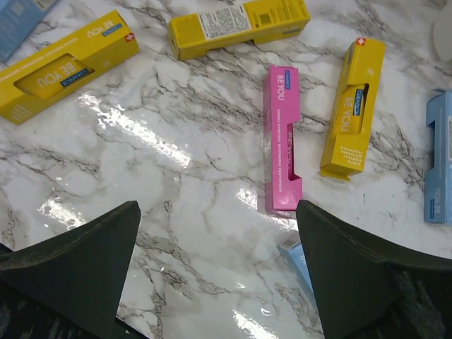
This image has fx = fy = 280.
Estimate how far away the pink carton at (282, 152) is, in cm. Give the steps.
Physical span ≈ 15.7 cm
Endpoints: (280, 66), (284, 211)
Apparent span = sqrt((284 - 280)^2 + (211 - 66)^2) = 145 px
Depth = focal length * physical span / apparent span = 280 * 15.7 / 145 = 30.3 cm
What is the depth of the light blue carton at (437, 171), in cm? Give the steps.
Physical span ≈ 15.7 cm
Endpoints: (437, 96), (437, 222)
Apparent span = 222 - 96 = 126 px
Depth = focal length * physical span / apparent span = 280 * 15.7 / 126 = 34.9 cm
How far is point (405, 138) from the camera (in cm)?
35.1
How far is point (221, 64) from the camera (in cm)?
33.8
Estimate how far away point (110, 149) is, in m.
0.31
